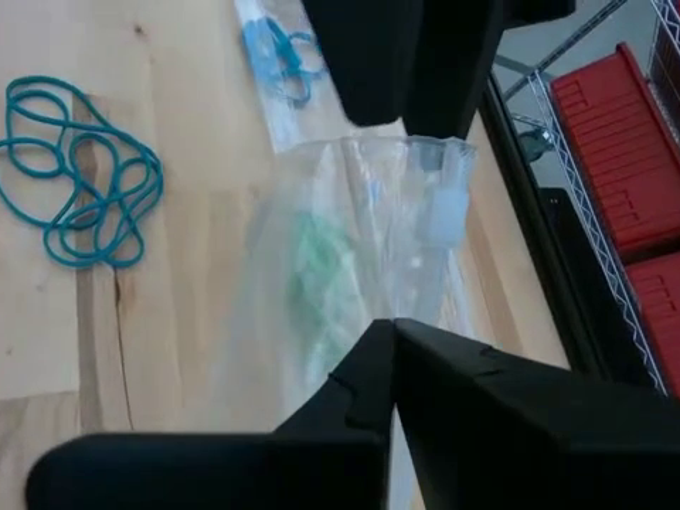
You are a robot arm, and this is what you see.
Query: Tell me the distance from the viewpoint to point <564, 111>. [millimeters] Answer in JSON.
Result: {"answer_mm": 1266}
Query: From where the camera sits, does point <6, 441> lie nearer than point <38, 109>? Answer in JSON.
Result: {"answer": true}
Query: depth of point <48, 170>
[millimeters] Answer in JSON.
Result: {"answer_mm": 234}
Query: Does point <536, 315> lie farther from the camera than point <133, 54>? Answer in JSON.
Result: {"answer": true}
